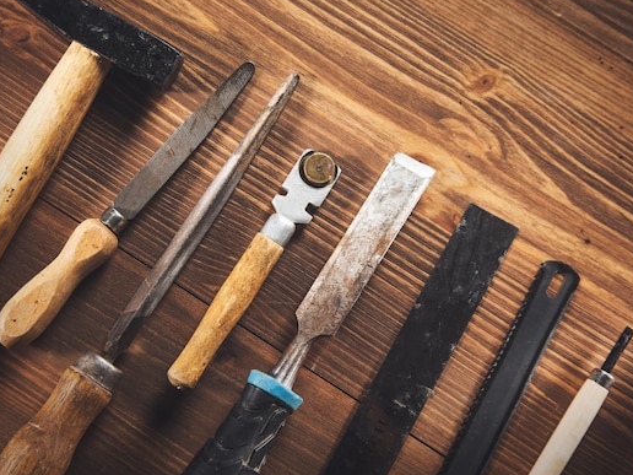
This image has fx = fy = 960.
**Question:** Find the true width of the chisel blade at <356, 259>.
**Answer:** 0.9 inches.

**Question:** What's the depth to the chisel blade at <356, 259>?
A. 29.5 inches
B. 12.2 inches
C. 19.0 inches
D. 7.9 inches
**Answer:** C. 19.0 inches

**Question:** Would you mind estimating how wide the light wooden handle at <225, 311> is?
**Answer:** 0.6 inches.

